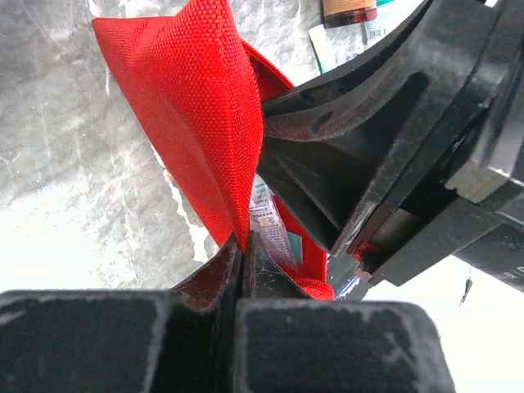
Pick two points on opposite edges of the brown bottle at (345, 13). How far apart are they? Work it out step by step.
Actual span ≈ 4.5 cm
Opposite edges: (323, 13), (377, 13)
Span in pixels = 377 − 323 = 54 px
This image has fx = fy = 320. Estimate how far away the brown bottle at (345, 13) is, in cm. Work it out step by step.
Distance from the camera = focal length × actual span / span in pixels = 320 × 4.5 / 54 = 26.7 cm
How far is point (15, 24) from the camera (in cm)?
15.5
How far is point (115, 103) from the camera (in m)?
0.193
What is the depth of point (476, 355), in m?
0.870
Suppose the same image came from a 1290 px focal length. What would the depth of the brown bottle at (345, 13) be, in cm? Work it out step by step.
Distance from the camera = focal length × actual span / span in pixels = 1290 × 4.5 / 54 = 107.5 cm
